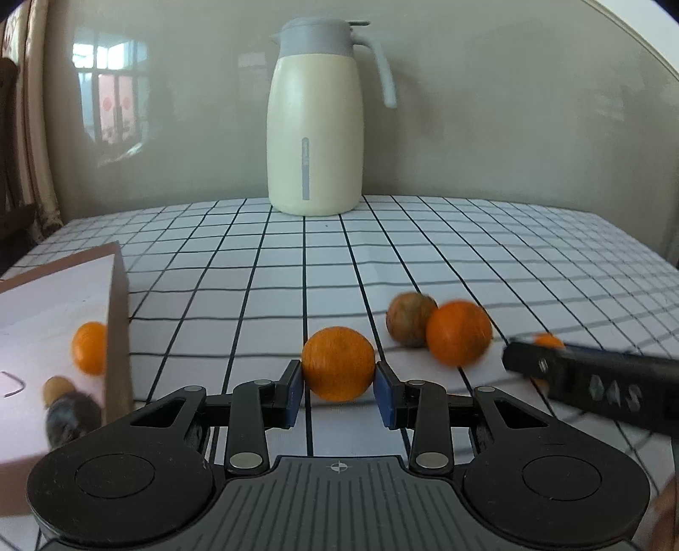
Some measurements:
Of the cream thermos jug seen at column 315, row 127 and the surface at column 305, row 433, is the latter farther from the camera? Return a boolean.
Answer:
false
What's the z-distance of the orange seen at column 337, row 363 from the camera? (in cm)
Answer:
13.1 centimetres
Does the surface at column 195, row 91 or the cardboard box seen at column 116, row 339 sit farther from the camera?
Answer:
the surface at column 195, row 91
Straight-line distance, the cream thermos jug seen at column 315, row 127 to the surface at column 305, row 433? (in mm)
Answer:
334 millimetres
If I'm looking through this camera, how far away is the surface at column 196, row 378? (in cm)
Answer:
17.2 centimetres
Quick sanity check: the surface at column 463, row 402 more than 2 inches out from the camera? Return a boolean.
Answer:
true
